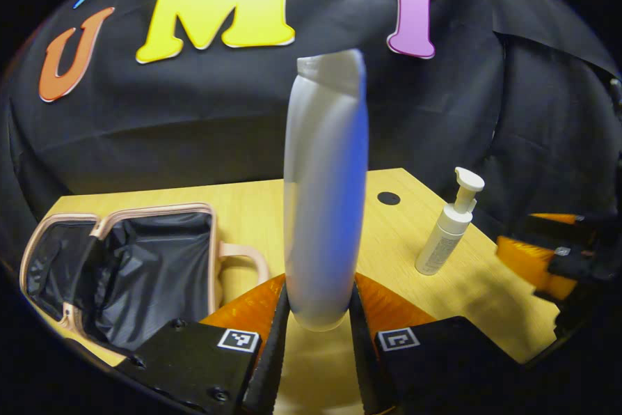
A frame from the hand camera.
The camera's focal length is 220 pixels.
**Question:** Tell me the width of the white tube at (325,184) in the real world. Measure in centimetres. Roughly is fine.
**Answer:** Probably around 3 cm.

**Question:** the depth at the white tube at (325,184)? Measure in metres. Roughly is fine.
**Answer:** Its depth is about 0.08 m.

